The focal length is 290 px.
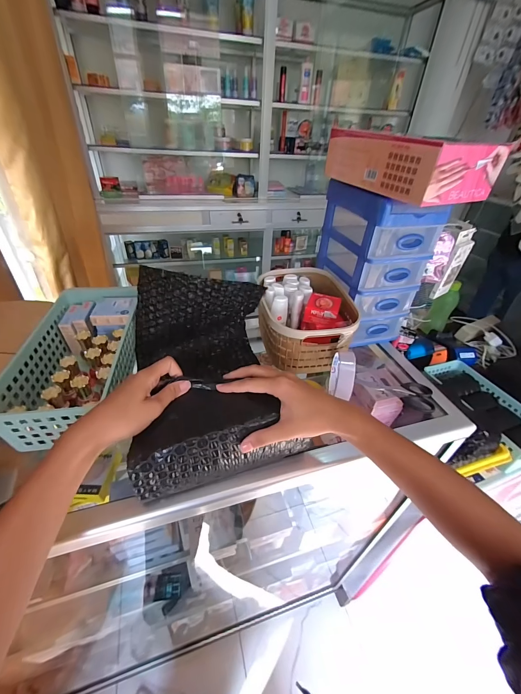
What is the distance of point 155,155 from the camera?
1.705 m

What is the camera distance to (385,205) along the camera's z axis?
1.378 ft

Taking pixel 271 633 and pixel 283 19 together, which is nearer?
pixel 271 633

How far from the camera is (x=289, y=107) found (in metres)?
1.588

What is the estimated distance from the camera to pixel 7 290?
2.314 feet

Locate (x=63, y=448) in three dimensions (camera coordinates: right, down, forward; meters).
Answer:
(-0.176, 0.091, 0.258)

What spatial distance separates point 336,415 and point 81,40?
2134 millimetres

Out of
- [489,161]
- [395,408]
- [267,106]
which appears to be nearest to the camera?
[489,161]

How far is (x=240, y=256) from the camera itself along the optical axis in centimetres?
184.7

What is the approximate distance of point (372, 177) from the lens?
416mm

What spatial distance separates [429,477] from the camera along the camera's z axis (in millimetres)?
299

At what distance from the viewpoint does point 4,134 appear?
0.794 m

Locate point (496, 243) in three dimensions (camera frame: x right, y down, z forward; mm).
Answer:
(1696, -745, 2070)

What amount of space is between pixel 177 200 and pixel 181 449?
1764mm

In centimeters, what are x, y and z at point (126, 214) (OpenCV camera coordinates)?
(-76.8, -75.9, 165.6)

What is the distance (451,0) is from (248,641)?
9.552 feet

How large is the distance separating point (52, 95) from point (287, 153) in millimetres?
1200

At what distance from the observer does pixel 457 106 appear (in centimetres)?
185.7

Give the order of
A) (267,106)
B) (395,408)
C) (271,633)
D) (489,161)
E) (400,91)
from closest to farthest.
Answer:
(489,161)
(395,408)
(271,633)
(267,106)
(400,91)

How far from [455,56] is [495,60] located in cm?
26.1

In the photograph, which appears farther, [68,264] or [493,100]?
[493,100]

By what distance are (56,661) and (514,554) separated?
121.8 centimetres

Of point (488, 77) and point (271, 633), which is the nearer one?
point (271, 633)
